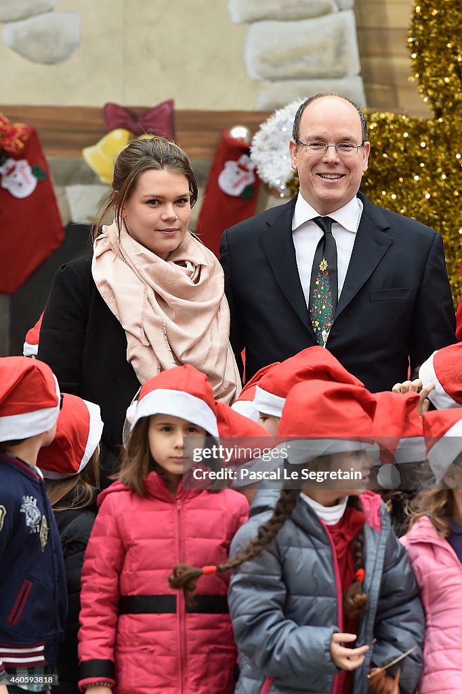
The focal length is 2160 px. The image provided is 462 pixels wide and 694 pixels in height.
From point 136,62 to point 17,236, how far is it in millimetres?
1306

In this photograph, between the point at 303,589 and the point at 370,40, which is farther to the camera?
the point at 370,40

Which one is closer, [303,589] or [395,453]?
[303,589]

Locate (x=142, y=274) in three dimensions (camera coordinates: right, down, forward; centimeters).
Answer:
(-26, -22, 643)

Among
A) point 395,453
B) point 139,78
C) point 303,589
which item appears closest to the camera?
point 303,589

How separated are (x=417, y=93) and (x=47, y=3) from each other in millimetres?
2352

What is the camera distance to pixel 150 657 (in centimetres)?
494

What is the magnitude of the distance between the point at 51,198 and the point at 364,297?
6674 millimetres

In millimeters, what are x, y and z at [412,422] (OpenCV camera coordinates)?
(483, 201, 5742)

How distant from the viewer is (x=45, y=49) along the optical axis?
13.2 m

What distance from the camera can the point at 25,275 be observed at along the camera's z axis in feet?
43.7

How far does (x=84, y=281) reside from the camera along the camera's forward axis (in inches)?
256

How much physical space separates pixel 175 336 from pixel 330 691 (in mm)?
2016

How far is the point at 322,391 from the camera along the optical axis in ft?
16.1

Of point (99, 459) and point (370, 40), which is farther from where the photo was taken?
point (370, 40)

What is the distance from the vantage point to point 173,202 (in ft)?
21.1

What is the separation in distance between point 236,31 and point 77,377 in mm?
7273

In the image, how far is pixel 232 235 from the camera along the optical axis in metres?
7.36

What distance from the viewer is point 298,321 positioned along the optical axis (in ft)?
22.7

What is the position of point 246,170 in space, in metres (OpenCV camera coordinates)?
(0.09, -1.10, 13.42)

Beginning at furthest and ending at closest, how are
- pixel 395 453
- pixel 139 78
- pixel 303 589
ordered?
pixel 139 78, pixel 395 453, pixel 303 589

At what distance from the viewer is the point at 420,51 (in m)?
11.3

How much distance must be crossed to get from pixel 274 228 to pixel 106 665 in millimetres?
2596
